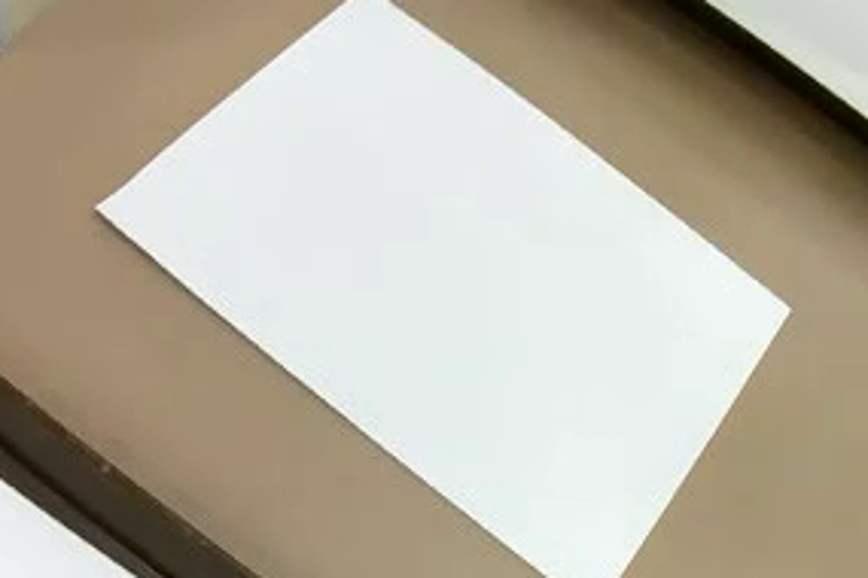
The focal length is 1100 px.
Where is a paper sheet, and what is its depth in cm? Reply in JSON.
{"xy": [488, 299], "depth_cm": 53.0}
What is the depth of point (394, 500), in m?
0.479
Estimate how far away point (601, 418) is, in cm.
52.3
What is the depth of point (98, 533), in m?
0.432
